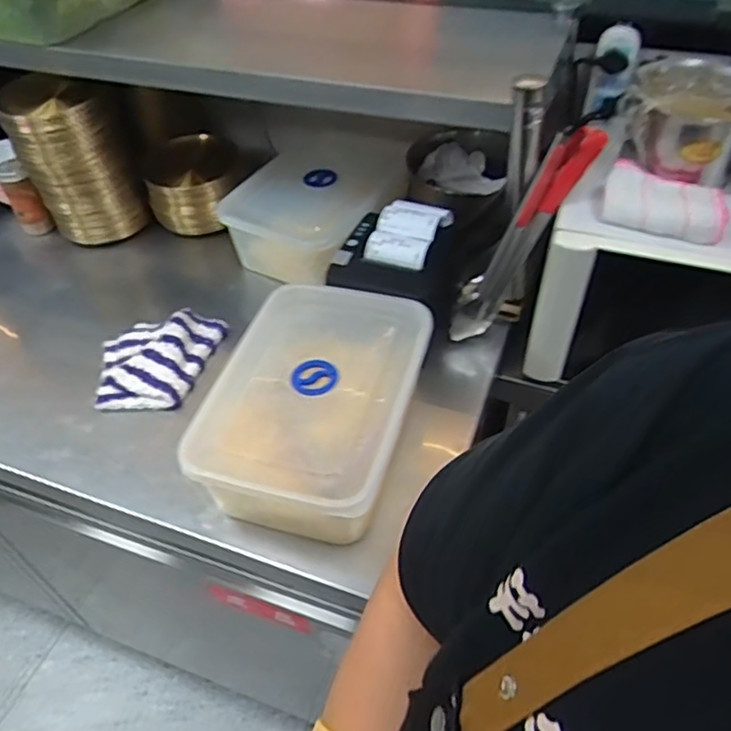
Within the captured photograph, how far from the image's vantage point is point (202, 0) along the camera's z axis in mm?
1076

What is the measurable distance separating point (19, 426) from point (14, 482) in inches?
2.87

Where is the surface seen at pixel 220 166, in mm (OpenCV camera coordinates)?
(-271, -371, 1186)

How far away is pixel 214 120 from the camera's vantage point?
3.560 ft

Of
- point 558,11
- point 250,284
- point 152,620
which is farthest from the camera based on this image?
point 152,620

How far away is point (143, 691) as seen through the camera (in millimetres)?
1352

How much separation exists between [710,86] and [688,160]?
9.8cm

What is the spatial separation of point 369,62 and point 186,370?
1.577ft

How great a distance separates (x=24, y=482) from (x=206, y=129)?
65.2cm

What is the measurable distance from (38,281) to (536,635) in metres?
1.207

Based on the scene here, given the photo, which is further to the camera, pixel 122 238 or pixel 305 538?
pixel 122 238

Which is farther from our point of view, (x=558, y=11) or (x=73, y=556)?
(x=73, y=556)

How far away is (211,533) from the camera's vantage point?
2.350ft

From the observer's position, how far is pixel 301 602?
0.755 metres

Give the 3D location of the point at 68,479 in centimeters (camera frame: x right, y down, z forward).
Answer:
(-36.1, 13.9, 77.2)

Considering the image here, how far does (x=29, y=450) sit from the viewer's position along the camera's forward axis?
2.662 ft

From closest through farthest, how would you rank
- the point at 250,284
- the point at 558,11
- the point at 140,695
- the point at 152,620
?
1. the point at 558,11
2. the point at 250,284
3. the point at 152,620
4. the point at 140,695

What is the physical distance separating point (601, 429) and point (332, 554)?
1.681 ft

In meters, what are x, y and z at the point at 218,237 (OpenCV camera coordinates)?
(-0.260, -0.227, 1.126)

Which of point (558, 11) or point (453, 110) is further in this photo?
point (558, 11)

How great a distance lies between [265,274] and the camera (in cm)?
102.5

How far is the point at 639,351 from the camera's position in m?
0.255

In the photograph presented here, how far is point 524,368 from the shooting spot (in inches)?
36.14
